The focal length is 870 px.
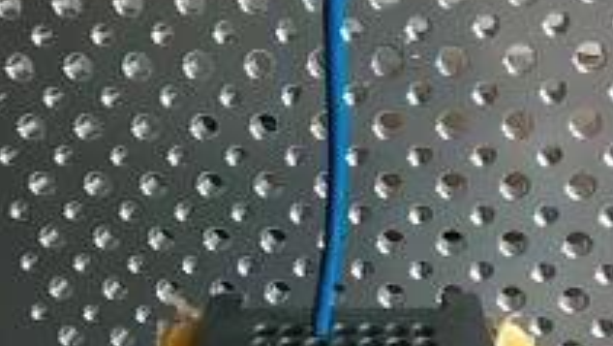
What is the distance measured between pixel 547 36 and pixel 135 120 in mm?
134

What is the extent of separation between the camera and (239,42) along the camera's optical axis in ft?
0.909

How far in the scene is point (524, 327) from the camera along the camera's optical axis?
0.293 m

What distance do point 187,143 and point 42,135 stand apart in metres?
0.051

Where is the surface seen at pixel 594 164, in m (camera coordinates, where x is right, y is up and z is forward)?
(0.089, 0.003, 0.270)

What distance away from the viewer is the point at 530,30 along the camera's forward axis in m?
0.261

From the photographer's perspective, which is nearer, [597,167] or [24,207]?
[597,167]

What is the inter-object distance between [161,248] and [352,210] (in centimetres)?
7.0

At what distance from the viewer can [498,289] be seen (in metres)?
0.290

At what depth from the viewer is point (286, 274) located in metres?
0.301

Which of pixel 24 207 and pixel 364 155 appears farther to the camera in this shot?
pixel 24 207

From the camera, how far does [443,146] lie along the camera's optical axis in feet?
0.908

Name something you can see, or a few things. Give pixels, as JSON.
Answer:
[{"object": "blue cable", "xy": [335, 82]}]

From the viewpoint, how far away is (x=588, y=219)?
0.907 feet

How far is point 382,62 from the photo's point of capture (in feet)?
0.897

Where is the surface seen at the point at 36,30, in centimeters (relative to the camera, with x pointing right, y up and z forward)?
(-8.6, 4.5, 28.8)

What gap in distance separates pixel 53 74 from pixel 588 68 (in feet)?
0.554

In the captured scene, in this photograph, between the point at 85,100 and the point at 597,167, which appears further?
the point at 85,100
